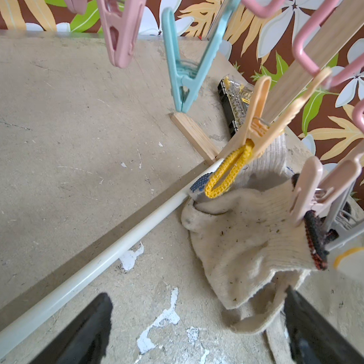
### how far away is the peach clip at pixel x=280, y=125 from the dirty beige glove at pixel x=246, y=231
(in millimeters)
Approximately 110 mm.

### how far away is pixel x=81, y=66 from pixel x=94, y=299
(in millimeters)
Approximately 355 mm.

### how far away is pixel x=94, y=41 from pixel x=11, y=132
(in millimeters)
Approximately 232 mm.

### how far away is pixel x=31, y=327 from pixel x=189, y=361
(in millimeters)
Approximately 136 mm.

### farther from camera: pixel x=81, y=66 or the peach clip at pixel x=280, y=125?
Pixel x=81, y=66.

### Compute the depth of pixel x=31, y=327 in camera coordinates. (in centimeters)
Approximately 17.5 cm.

